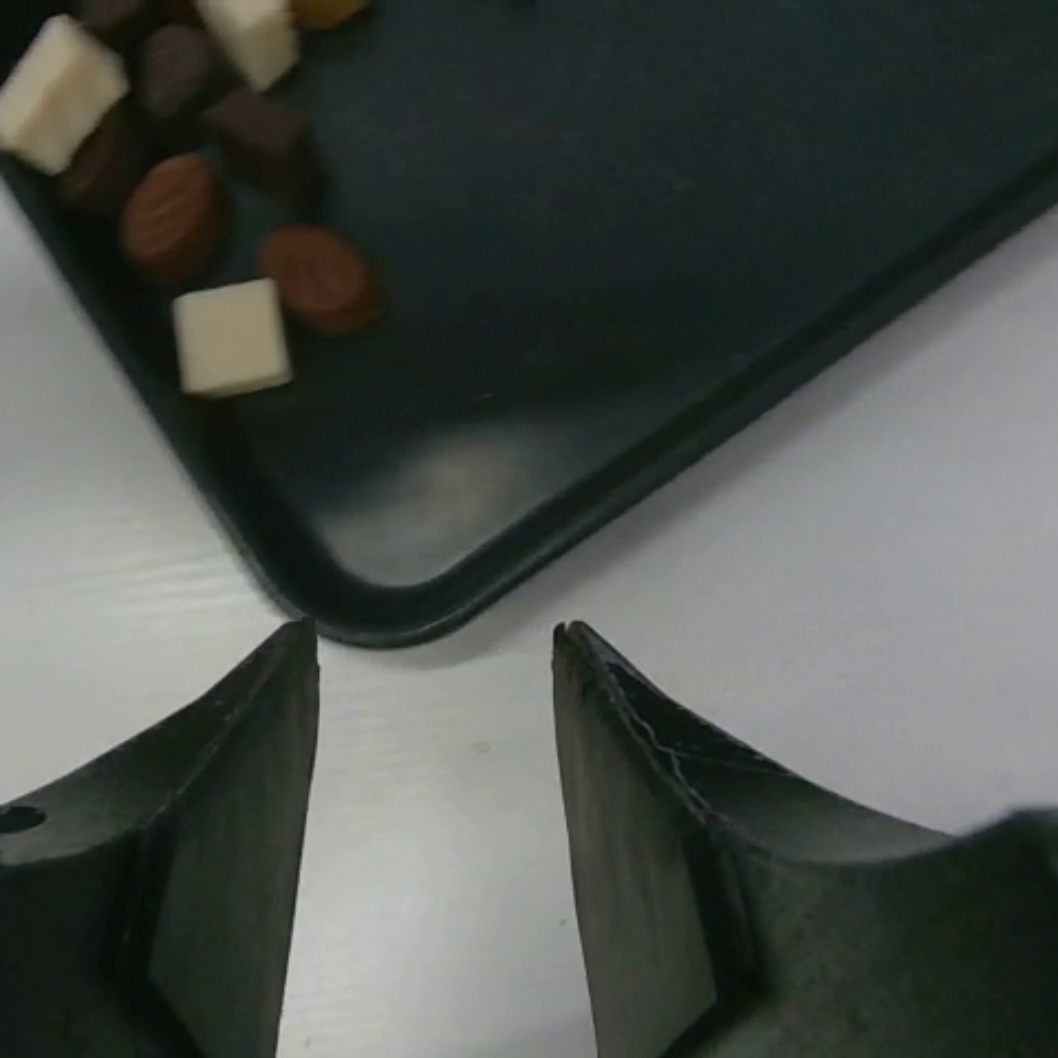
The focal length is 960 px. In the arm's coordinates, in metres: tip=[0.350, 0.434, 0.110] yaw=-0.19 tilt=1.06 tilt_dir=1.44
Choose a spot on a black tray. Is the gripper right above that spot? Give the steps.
Black tray: at (664, 188)
Going straight down, the gripper lands at: (479, 662)
Offset right in the picture ≈ 0.052 m
Offset up in the picture ≈ 0.128 m
Picture right, in the arm's axes = (cos(yaw), sin(yaw)) = (cos(-0.19), sin(-0.19)) = (0.982, -0.189)
Picture up, in the arm's axes = (-sin(yaw), cos(yaw)) = (0.189, 0.982)
Move = offset right × picture right + offset up × picture up = 0.052 × (0.982, -0.189) + 0.128 × (0.189, 0.982) = (0.075, 0.116) m
Goal = tip + move = (0.350, 0.434) + (0.075, 0.116) = (0.425, 0.550) m
Length of the move = √(0.075² + 0.116²) = 0.138 m
Lined up (within 0.02 m)? 0.138 ≥ 0.02, so no
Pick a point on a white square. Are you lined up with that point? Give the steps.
White square: at (230, 329)
Going straight down, the gripper lands at: (479, 662)
Offset right in the picture ≈ -0.063 m
Offset up in the picture ≈ 0.087 m
Picture right, in the arm's axes = (cos(yaw), sin(yaw)) = (cos(-0.19), sin(-0.19)) = (0.982, -0.189)
Picture up, in the arm's axes = (-sin(yaw), cos(yaw)) = (0.189, 0.982)
Move = offset right × picture right + offset up × picture up = -0.063 × (0.982, -0.189) + 0.087 × (0.189, 0.982) = (-0.045, 0.097) m
Goal = tip + move = (0.350, 0.434) + (-0.045, 0.097) = (0.305, 0.531) m
Length of the move = √((-0.045)² + 0.097²) = 0.107 m
Lined up (within 0.02 m)? 0.107 ≥ 0.02, so no
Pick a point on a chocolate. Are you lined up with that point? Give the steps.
Chocolate: at (263, 131)
Going straight down, the gripper lands at: (479, 662)
Offset right in the picture ≈ -0.054 m
Offset up in the picture ≈ 0.138 m
Picture right, in the arm's axes = (cos(yaw), sin(yaw)) = (cos(-0.19), sin(-0.19)) = (0.982, -0.189)
Picture up, in the arm's axes = (-sin(yaw), cos(yaw)) = (0.189, 0.982)
Move = offset right × picture right + offset up × picture up = -0.054 × (0.982, -0.189) + 0.138 × (0.189, 0.982) = (-0.027, 0.146) m
Goal = tip + move = (0.350, 0.434) + (-0.027, 0.146) = (0.323, 0.580) m
Length of the move = √((-0.027)² + 0.146²) = 0.148 m
Lined up (within 0.02 m)? 0.148 ≥ 0.02, so no
